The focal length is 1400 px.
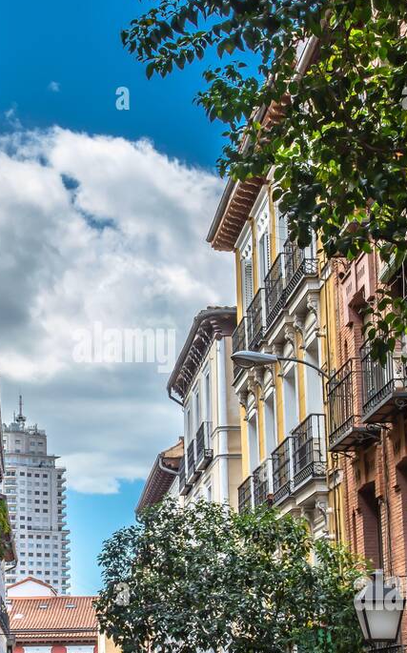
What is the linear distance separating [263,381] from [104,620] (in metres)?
12.1

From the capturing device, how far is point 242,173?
479 inches

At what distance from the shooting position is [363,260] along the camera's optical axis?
2525 cm

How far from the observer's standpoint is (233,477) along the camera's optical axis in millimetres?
43670

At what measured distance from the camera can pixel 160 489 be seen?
63.3 m

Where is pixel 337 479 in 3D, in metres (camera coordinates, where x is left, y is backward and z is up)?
(-2.61, -27.40, -2.97)

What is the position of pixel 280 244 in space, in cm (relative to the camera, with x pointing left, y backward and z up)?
(-186, -3423, 197)

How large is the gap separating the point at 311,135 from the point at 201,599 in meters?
13.9

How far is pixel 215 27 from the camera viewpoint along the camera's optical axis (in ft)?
38.4

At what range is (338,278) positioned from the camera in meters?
27.3

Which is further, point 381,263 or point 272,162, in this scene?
point 381,263

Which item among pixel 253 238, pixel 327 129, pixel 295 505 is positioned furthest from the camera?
pixel 253 238

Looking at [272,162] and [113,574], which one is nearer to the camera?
[272,162]

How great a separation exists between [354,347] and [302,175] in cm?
1469

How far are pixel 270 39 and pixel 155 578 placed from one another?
49.7 feet

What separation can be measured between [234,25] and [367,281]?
14246mm

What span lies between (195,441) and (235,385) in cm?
1008

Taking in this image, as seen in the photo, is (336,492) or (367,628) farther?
(336,492)

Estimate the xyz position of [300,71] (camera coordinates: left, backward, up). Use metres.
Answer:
(-1.97, -29.01, 5.19)

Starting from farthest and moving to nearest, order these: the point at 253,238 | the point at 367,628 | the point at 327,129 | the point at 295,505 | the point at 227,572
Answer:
the point at 253,238 > the point at 295,505 > the point at 227,572 > the point at 367,628 > the point at 327,129

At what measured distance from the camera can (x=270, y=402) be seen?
3576cm

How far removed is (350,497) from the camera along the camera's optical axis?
86.1ft

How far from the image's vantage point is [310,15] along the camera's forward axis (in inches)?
426
